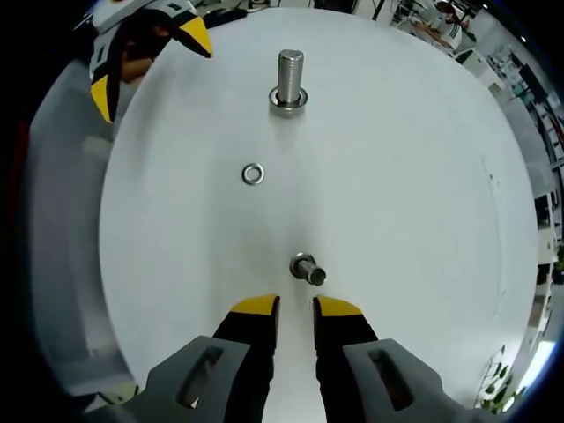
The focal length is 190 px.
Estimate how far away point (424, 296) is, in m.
0.139
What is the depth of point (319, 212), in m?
0.149
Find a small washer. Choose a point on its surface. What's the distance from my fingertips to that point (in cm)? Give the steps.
Where the fingertips would meet: at (293, 301), depth ≈ 12.5 cm
Small washer: at (251, 181), depth ≈ 15.1 cm
Ahead = object depth − fingertip depth = 15.1 − 12.5 = 2.6 cm
Right of the fingertips ≈ -3.4 cm
Down from the fingertips ≈ -9.1 cm
Distance = √(ahead² + right² + down²) = √(2.6² + (-3.4)² + (-9.1)²) = 10.1 cm
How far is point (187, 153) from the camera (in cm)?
15.3
